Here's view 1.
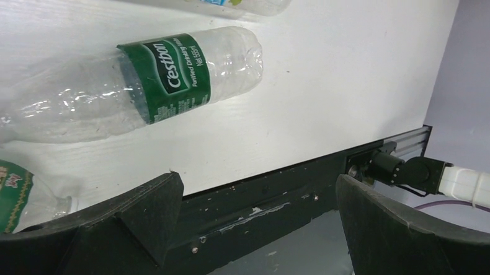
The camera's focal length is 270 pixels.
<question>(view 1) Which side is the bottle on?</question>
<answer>left</answer>
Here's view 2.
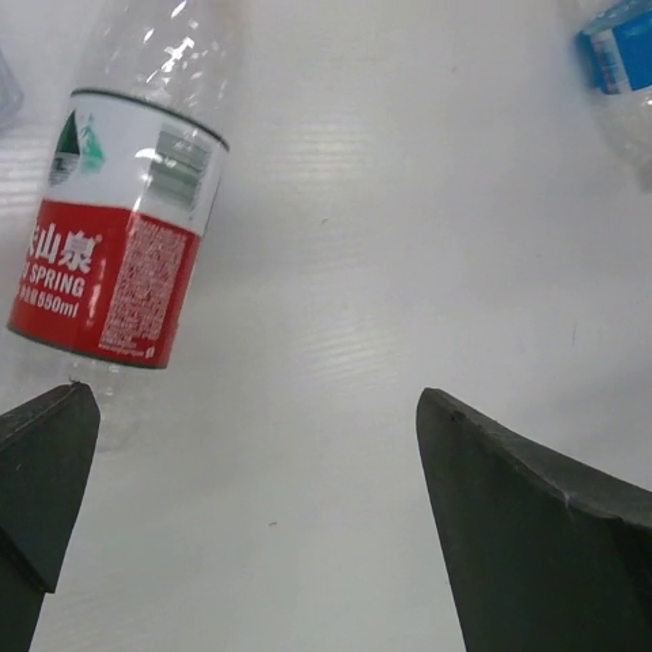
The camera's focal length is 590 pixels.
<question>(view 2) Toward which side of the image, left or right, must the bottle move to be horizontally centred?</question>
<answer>left</answer>
